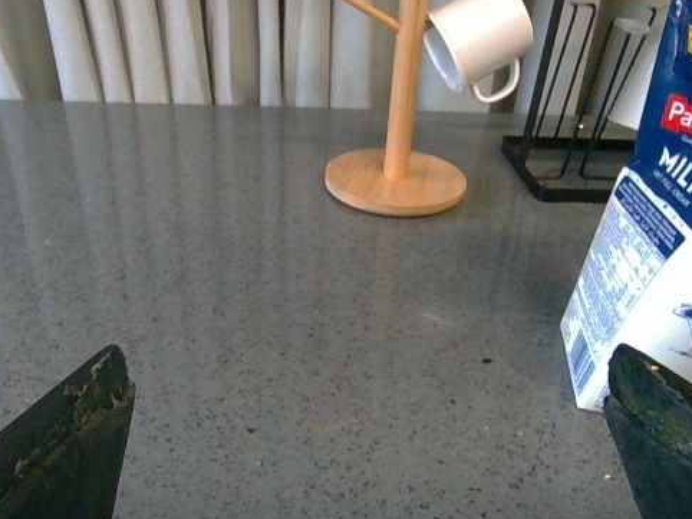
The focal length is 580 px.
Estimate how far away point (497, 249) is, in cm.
44.3
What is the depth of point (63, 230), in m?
0.44
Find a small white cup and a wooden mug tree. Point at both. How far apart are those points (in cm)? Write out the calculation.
Small white cup: pixel (481, 33), depth ≈ 44.1 cm
Wooden mug tree: pixel (398, 181), depth ≈ 51.5 cm
Offset in the image plane ≈ 12.0 cm
Depth offset = 51.5 − 44.1 = 7.4 cm
Straight-line distance = √(offset in the image plane² + depth offset²) = √(12.0² + 7.4²) = 14.1 cm
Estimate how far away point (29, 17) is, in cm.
69.8
